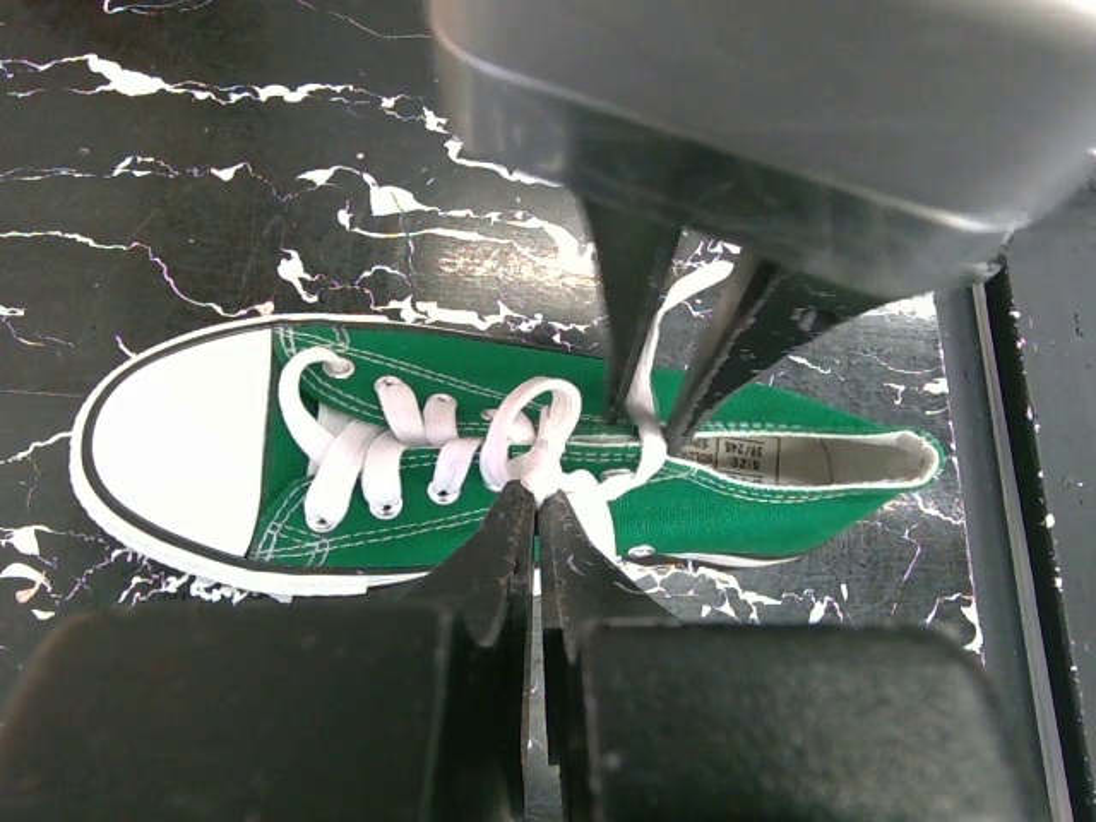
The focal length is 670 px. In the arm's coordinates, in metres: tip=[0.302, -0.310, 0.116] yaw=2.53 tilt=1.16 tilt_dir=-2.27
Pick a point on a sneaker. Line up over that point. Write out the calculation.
Sneaker: pixel (430, 473)
Where the gripper would land: (541, 503)
Error right in the image: about -0.024 m
Error up in the image: about 0.016 m
Image right, in the arm's axes = (cos(yaw), sin(yaw)) = (cos(2.53), sin(2.53)) = (-0.819, 0.574)
Image up, in the arm's axes = (-sin(yaw), cos(yaw)) = (-0.574, -0.819)
Move = error right * image right + error up * image up = -0.024 * (-0.819, 0.574) + 0.016 * (-0.574, -0.819) = (0.010, -0.027) m
New position = tip + move = (0.302, -0.310) + (0.010, -0.027) = (0.312, -0.337) m
Distance to move = sqrt(0.010^2 + (-0.027)^2) = 0.029 m
Already lined up (within 0.02 m)? 0.029 >= 0.02, so no
